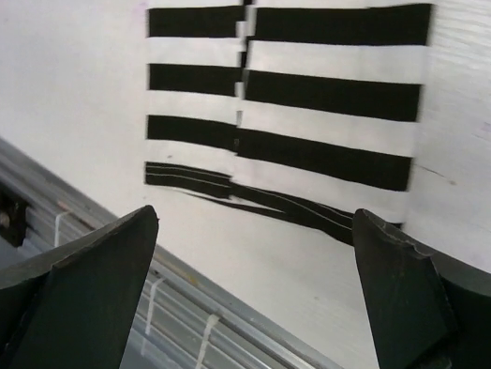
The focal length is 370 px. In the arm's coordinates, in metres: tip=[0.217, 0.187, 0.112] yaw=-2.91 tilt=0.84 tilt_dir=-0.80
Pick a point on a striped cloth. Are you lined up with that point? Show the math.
Striped cloth: at (321, 137)
Where the gripper would land if lowered vertically: (335, 177)
Gap right in the picture ≈ -0.011 m
Gap up in the picture ≈ 0.024 m
Picture right, in the arm's axes = (cos(yaw), sin(yaw)) = (cos(-2.91), sin(-2.91)) = (-0.973, -0.230)
Picture up, in the arm's axes = (-sin(yaw), cos(yaw)) = (0.230, -0.973)
Move = gap right × picture right + gap up × picture up = -0.011 × (-0.973, -0.230) + 0.024 × (0.230, -0.973) = (0.016, -0.021) m
Target = tip + move = (0.217, 0.187) + (0.016, -0.021) = (0.233, 0.166) m
Distance to move = √(0.016² + (-0.021)²) = 0.026 m
Lined up (within 0.02 m)? 0.026 ≥ 0.02, so no
